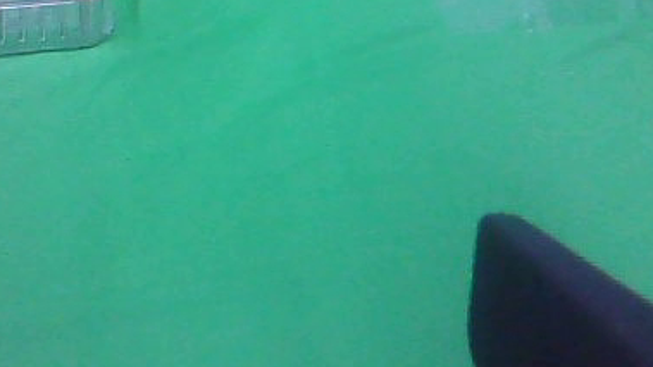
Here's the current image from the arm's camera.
Could you work out how far sideways the hand needs to shift to line up with the green cloth seen at (340, 21)? Answer: Right by 83mm.
Along the approach axis only, how far from the fingertips to the green cloth seen at (340, 21)? Answer: 342mm.
